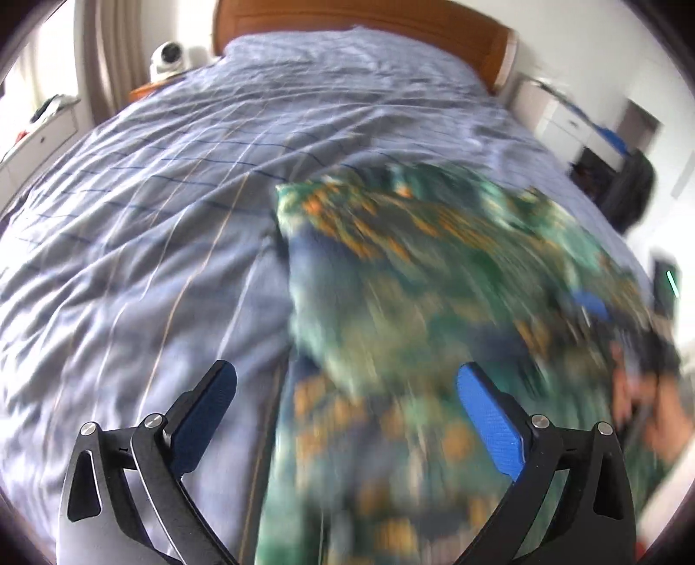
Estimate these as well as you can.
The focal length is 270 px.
The distance between the lens and the dress seen at <435, 304> is 186 mm.
Between the point at <335, 478> and the point at <166, 297>, the one lying at greater depth is the point at <166, 297>.
Measured in 3D, the distance from the dress seen at <435, 304> to the point at <245, 229> is 174 mm.
